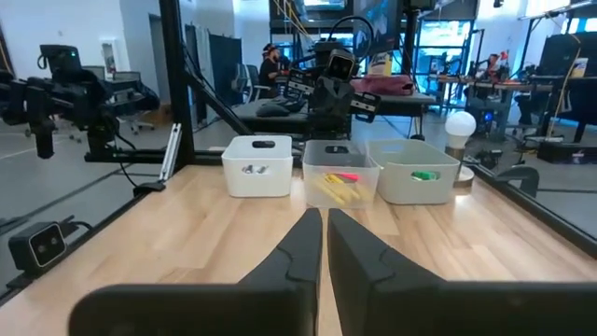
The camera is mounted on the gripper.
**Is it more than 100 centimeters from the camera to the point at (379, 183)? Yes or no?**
no

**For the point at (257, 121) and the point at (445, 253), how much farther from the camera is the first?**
65.7 centimeters

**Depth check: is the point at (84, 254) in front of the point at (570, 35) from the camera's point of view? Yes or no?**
yes

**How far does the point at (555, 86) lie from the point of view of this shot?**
366.7 centimeters

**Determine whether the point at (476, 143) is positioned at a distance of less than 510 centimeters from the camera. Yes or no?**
yes

